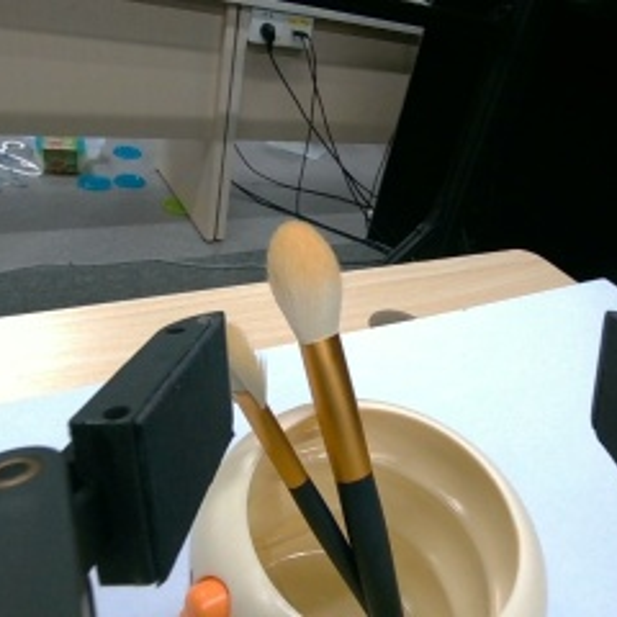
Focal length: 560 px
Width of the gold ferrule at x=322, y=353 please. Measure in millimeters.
12 millimeters

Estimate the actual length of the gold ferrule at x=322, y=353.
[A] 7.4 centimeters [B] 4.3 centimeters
B

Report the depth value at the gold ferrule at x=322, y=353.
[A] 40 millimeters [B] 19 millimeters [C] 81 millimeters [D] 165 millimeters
D

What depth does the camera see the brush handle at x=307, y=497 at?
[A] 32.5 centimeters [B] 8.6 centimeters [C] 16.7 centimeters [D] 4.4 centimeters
C

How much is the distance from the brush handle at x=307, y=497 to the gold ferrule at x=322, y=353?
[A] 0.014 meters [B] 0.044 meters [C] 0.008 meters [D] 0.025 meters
B

